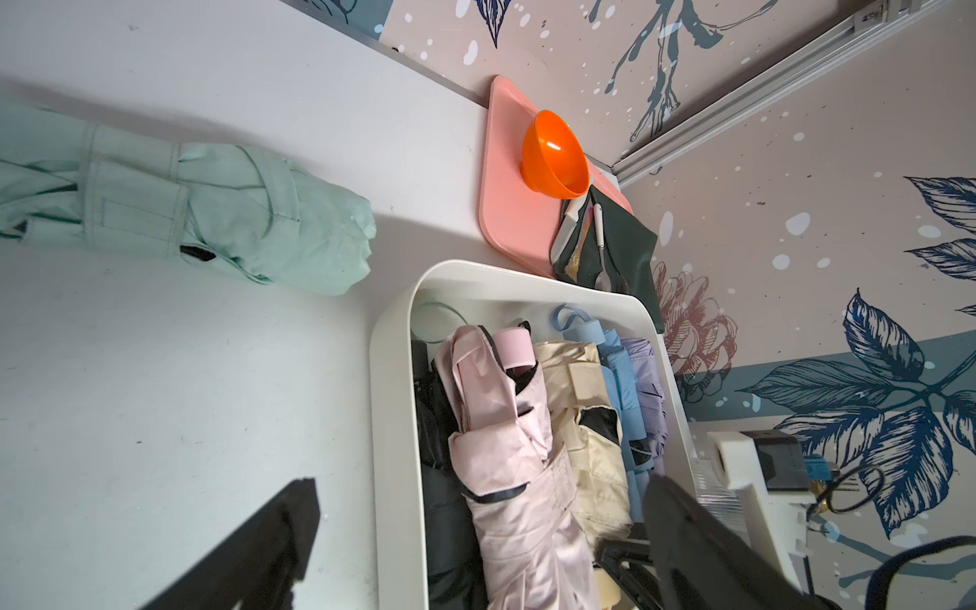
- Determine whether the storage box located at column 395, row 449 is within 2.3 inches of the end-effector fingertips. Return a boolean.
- false
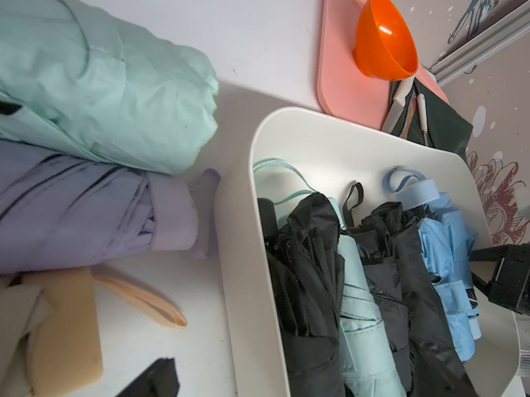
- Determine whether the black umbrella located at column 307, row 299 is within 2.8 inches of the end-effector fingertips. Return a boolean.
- true
